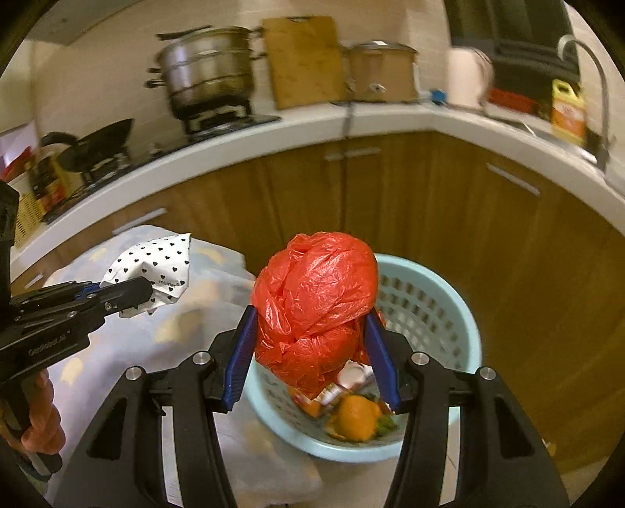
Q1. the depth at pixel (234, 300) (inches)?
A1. approximately 10.8 inches

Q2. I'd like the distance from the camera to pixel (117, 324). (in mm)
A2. approximately 217 millimetres

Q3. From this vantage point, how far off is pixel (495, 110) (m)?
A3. approximately 0.592 metres

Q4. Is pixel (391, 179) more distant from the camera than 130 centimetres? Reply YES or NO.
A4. NO

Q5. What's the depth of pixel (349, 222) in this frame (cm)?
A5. approximately 62.4 centimetres

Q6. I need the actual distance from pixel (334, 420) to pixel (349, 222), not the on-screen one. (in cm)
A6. approximately 46.9 centimetres

